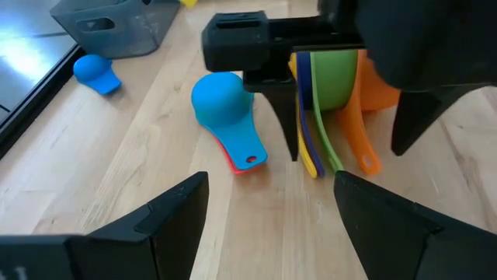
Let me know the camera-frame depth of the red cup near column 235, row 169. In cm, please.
~22.6 centimeters
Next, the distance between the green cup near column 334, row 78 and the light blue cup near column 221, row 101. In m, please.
~0.110 meters
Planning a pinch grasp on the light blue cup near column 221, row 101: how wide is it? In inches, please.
~2.2 inches
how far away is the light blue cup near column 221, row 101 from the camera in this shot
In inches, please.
~9.9 inches
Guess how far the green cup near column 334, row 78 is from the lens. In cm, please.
~19.7 centimeters
